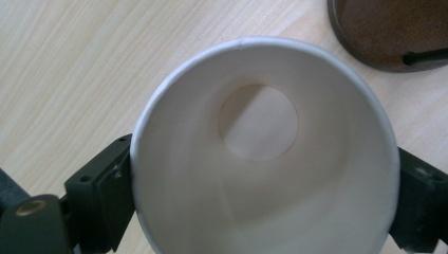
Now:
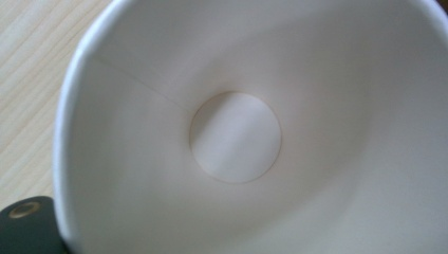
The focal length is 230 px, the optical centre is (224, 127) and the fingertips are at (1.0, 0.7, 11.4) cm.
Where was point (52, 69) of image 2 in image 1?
[112, 85]
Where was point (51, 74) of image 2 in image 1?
[112, 89]
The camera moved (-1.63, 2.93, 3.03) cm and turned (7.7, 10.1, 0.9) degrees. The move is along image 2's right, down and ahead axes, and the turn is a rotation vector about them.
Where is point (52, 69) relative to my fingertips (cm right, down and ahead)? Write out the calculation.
Match in image 1: (112, 85)
Lens distortion: small
Without the rotation = (112, 85) rotated by (-7.7, -10.1, -0.9) degrees = (58, 116)
Parallax in y = 116 - 69 = 47 px
Pixels from centre = 116 - 127 = -11 px
Depth = (focal length * move down - pixels from centre * move ahead) / parallax = (230 * 2.93 - (-11) * 3.03) / 47 = (673.9 - (-33.33)) / 47 = 707.23 / 47 = 15.0 cm
Right of the camera = (x - centre x) * depth / focal length = (52 - 224) * 15.0 / 230 = -11.2 cm
Down from the camera = (y - centre y) * depth / focal length = (69 - 127) * 15.0 / 230 = -3.8 cm
From the fingertips = (right, down, depth) - fingertips = (-11.2, -3.8, 15.0) - (1.0, 0.7, 11.4) = (-12.2, -4.5, 3.6) cm
Between the fingers? no
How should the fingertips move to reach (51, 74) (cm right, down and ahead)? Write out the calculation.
Match in image 1: (112, 89)
Lens distortion: small
Without the rotation = (112, 89) rotated by (-7.7, -10.1, -0.9) degrees = (58, 120)
Parallax in y = 120 - 74 = 46 px
Pixels from centre = 120 - 127 = -7 px
Depth = (focal length * move down - pixels from centre * move ahead) / parallax = (230 * 2.93 - (-7) * 3.03) / 46 = (673.9 - (-21.21)) / 46 = 695.11 / 46 = 15.1 cm
Right of the camera = (x - centre x) * depth / focal length = (51 - 224) * 15.1 / 230 = -11.4 cm
Down from the camera = (y - centre y) * depth / focal length = (74 - 127) * 15.1 / 230 = -3.5 cm
From the fingertips = (right, down, depth) - fingertips = (-11.4, -3.5, 15.1) - (1.0, 0.7, 11.4) = (-12.4, -4.2, 3.7) cm
Between the fingers? no
